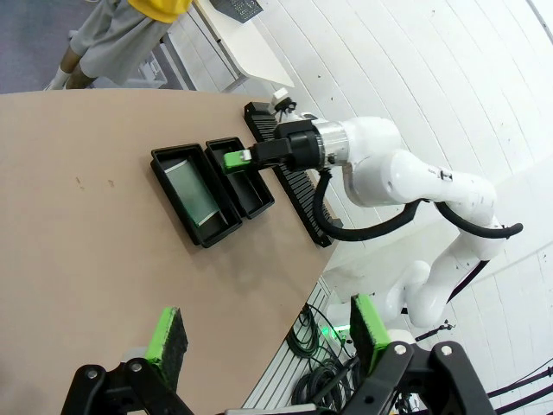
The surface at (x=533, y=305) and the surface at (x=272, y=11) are 9.5 ft apart.
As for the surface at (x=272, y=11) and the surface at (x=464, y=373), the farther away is the surface at (x=272, y=11).
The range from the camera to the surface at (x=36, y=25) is 4.2 ft.
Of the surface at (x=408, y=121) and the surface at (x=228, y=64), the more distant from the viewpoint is the surface at (x=228, y=64).
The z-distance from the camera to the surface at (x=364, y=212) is 6.8 ft.
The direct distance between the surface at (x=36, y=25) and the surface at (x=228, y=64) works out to 4.8 ft.
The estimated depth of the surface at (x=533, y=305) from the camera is 5.5 ft.
